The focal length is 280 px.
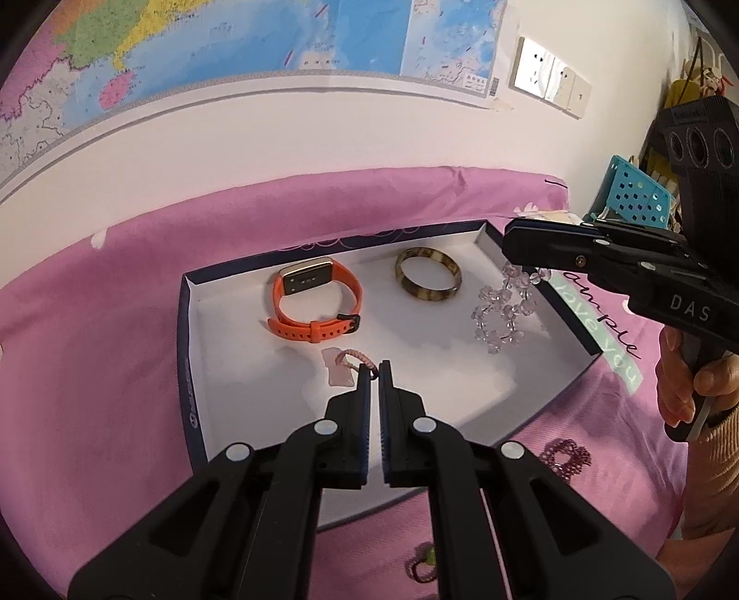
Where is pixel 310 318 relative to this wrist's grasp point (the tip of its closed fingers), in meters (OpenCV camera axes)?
(-0.045, -0.020, 0.076)

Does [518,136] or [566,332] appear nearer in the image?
[566,332]

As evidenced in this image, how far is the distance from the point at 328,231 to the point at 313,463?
27.3 cm

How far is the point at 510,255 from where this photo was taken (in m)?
0.126

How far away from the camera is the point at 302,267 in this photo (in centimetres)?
20.6

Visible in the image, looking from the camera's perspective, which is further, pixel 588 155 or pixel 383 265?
pixel 588 155

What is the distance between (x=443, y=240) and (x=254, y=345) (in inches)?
7.97

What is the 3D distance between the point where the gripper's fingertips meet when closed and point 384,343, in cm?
7.2

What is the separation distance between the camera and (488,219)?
0.342 metres

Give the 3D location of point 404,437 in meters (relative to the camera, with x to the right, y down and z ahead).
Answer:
(0.010, 0.042, 0.077)

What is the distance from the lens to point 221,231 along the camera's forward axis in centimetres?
24.8

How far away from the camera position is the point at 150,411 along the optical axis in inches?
5.42

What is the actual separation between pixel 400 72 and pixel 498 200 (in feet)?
0.847

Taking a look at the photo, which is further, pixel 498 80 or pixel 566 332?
pixel 498 80

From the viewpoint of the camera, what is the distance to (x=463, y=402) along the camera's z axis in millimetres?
178

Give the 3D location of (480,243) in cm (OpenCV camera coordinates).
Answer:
(12.2, -6.2, 29.8)

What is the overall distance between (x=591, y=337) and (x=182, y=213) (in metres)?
0.394

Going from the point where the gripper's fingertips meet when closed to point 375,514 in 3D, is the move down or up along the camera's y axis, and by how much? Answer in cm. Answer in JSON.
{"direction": "down", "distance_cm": 8.7}

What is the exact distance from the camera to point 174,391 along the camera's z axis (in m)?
0.152

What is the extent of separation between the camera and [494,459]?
66 mm

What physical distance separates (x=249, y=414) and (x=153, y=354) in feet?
0.317

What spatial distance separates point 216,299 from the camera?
0.202m

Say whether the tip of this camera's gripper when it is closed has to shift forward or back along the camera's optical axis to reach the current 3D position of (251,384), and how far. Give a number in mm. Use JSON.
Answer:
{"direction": "forward", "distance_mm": 35}

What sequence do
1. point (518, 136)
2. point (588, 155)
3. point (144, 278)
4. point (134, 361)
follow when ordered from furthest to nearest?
point (588, 155)
point (518, 136)
point (144, 278)
point (134, 361)

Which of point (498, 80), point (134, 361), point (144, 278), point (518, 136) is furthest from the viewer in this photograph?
point (518, 136)

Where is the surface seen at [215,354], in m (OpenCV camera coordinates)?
(-0.109, 0.040, 0.174)

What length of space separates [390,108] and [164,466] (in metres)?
0.372
